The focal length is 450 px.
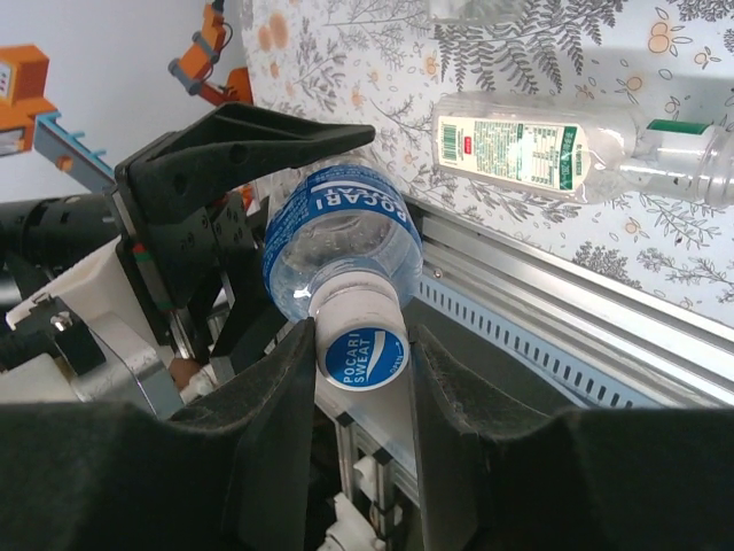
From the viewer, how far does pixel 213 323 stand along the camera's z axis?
221 mm

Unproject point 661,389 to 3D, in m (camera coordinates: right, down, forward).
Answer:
(0.229, 0.091, 0.350)

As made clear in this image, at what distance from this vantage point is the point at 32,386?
119 millimetres

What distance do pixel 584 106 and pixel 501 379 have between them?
0.303 metres

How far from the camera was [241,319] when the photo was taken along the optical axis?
0.703 feet

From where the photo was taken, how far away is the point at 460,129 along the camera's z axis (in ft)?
1.056

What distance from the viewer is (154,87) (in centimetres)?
63.6

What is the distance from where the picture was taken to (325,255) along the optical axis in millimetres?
166

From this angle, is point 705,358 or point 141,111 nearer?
point 705,358

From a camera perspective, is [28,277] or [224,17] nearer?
[28,277]

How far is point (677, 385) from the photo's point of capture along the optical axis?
33.7 centimetres

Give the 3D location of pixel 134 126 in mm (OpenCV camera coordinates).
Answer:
(-334, -209, 638)

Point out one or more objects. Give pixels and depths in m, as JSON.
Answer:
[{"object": "white-labelled bottle", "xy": [518, 148], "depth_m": 0.292}, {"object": "white bottle cap", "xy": [361, 346], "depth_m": 0.135}]

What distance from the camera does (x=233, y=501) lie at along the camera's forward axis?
0.060 meters

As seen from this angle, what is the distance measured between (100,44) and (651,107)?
629mm

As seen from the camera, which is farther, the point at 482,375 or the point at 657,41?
the point at 482,375

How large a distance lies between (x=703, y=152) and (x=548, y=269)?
16.9 centimetres

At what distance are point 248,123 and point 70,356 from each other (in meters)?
0.136
